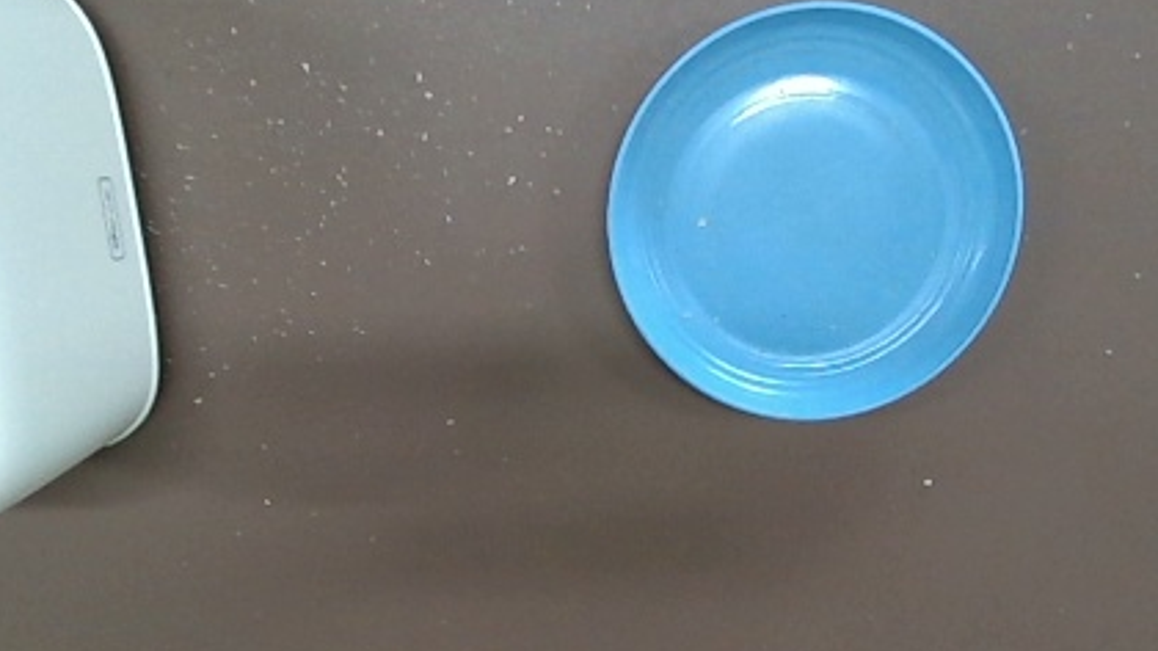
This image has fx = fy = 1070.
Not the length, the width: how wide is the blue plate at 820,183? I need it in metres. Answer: Approx. 0.197 m.
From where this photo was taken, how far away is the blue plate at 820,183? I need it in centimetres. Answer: Approx. 52.0 cm.
